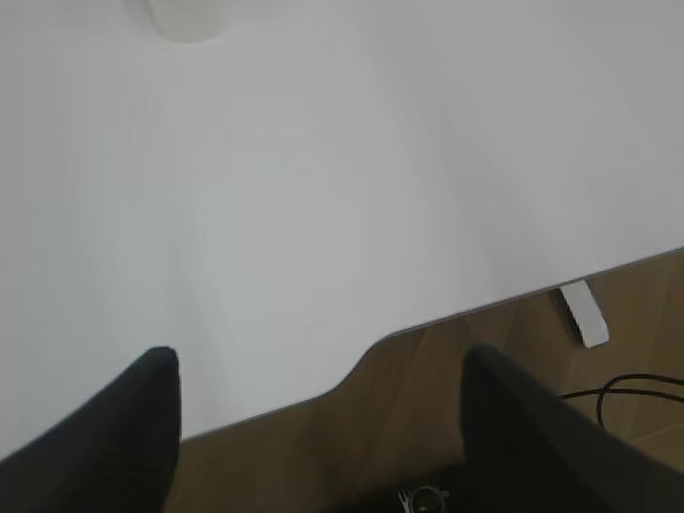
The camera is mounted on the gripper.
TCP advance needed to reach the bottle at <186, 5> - 35 centimeters
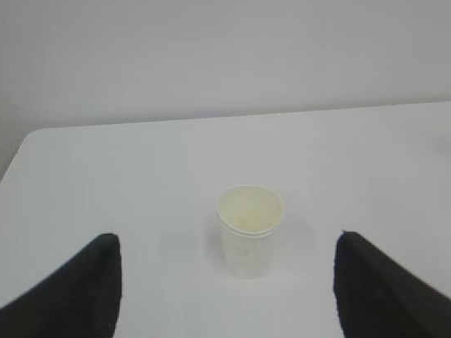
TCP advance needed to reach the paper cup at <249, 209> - 32 centimeters
